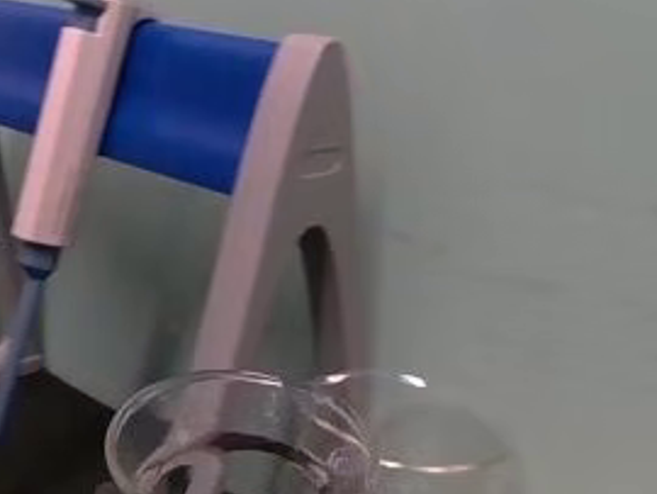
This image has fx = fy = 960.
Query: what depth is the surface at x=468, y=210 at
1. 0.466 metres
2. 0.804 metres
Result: 1
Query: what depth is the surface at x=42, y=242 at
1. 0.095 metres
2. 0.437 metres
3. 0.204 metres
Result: 2
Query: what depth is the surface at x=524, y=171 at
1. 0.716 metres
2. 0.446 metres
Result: 2
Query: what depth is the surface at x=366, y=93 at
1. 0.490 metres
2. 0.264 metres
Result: 1
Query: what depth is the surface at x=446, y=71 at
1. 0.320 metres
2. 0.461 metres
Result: 2
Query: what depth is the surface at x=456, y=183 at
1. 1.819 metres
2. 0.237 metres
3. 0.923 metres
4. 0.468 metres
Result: 4
